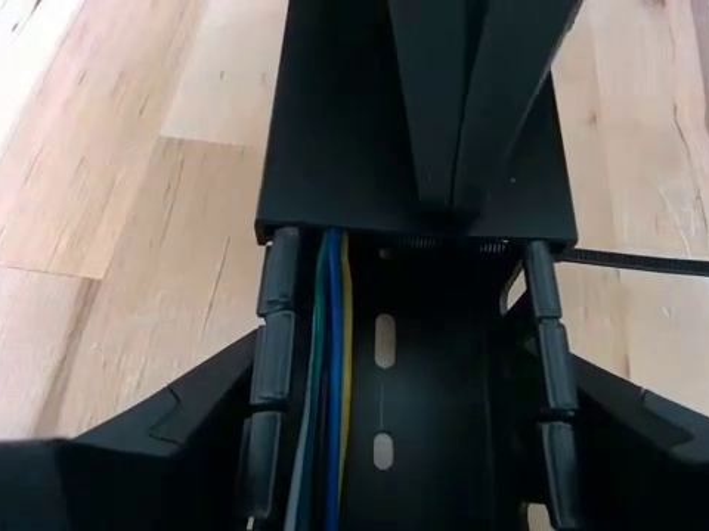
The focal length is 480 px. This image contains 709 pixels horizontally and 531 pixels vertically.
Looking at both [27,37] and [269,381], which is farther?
[27,37]

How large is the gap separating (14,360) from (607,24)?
0.203 m

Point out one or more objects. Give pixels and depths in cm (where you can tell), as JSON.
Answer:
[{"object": "cables", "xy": [319, 354]}, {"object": "long black slotted duct", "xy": [386, 339], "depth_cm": 10.7}, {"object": "flat black cover", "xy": [350, 133], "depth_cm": 9.2}]

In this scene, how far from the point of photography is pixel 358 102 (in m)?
0.095

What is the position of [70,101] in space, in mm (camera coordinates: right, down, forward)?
(-84, -49, 141)

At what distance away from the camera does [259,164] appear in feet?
0.438

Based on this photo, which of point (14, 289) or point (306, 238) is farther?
point (14, 289)

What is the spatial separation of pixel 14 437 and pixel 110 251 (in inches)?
1.83

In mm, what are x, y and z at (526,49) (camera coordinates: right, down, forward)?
(25, -31, 68)

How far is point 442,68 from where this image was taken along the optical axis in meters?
0.073

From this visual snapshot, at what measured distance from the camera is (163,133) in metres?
0.137

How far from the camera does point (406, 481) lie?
0.097 m

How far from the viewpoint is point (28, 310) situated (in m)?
0.113

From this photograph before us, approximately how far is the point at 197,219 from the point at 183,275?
16mm

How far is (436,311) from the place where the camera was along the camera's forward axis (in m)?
0.108

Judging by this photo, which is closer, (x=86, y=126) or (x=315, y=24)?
(x=315, y=24)

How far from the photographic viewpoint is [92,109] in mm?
140
